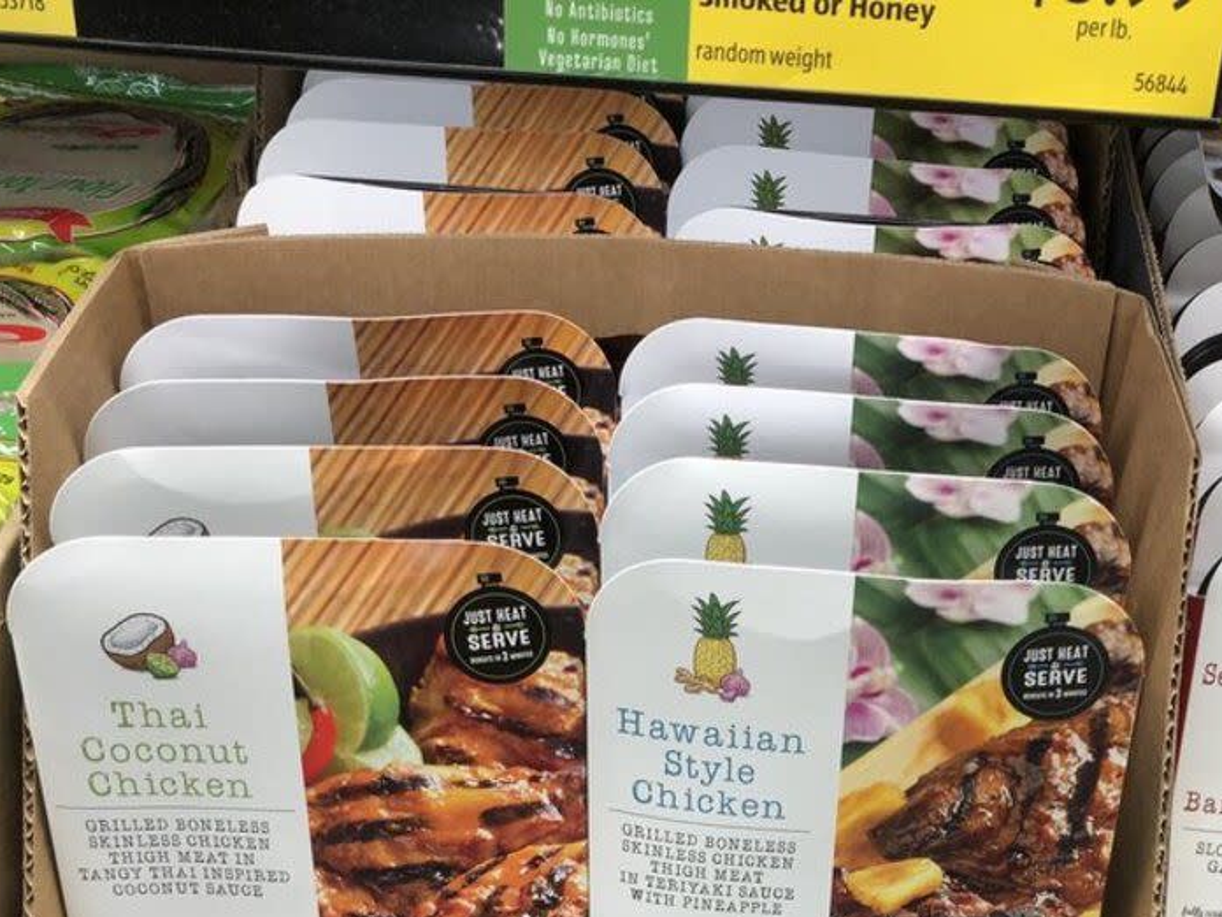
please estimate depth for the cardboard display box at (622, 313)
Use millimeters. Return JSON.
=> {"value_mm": 893}
